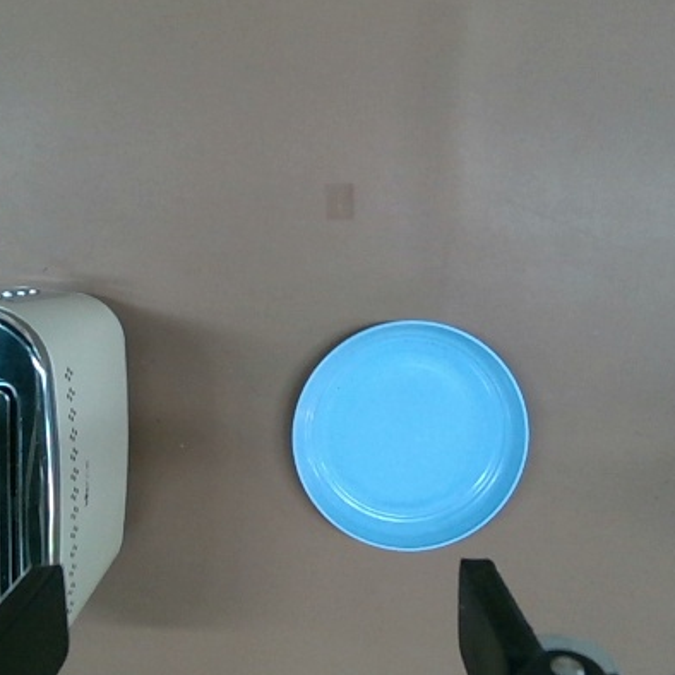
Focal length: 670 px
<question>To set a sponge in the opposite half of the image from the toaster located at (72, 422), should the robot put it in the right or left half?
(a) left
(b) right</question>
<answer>b</answer>
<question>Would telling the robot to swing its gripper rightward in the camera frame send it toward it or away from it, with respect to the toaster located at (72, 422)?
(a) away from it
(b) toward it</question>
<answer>a</answer>
